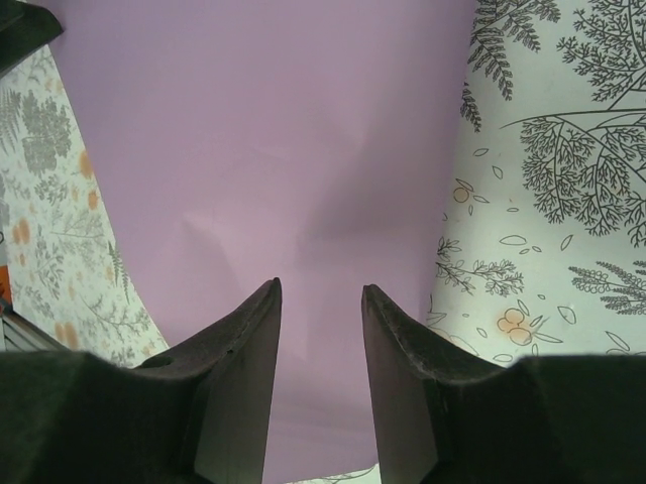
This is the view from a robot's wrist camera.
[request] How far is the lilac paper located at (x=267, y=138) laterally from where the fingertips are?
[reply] 0.031 meters to the left.
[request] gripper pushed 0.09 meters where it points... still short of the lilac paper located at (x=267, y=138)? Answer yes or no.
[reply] yes
